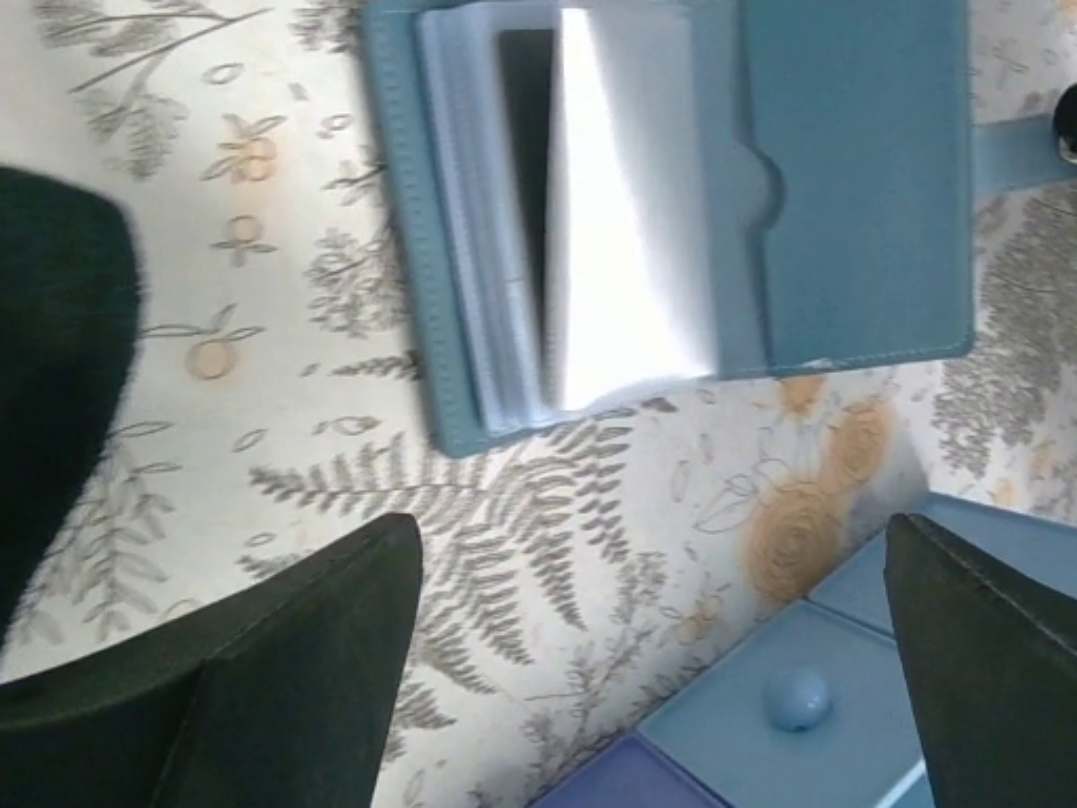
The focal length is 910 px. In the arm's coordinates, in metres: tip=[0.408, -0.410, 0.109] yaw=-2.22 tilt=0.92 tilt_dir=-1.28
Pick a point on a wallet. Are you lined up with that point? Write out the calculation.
Wallet: at (693, 167)
Where the gripper would land if lowered vertically: (445, 438)
Error right in the picture ~ 0.064 m
Error up in the picture ~ 0.065 m
Picture right, in the arm's axes = (cos(yaw), sin(yaw)) = (cos(-2.22), sin(-2.22)) = (-0.605, -0.797)
Picture up, in the arm's axes = (-sin(yaw), cos(yaw)) = (0.797, -0.605)
Move = error right * picture right + error up * picture up = 0.064 * (-0.605, -0.797) + 0.065 * (0.797, -0.605) = (0.013, -0.090) m
New position = tip + move = (0.408, -0.410) + (0.013, -0.090) = (0.421, -0.500) m
Length of the move = sqrt(0.013**2 + (-0.090)**2) = 0.091 m
Lined up (within 0.02 m)? 0.091 >= 0.02, so no
